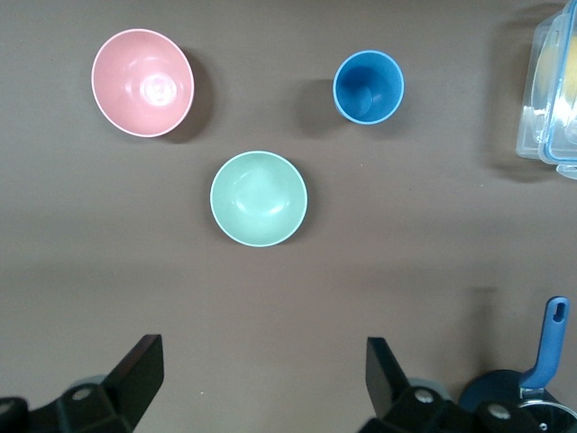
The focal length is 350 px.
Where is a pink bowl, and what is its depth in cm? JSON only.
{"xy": [142, 81], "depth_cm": 49.5}
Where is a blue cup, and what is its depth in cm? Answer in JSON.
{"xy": [367, 83], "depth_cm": 48.2}
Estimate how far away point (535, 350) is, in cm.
58.5
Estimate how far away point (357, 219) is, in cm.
54.5
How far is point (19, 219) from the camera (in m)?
0.549
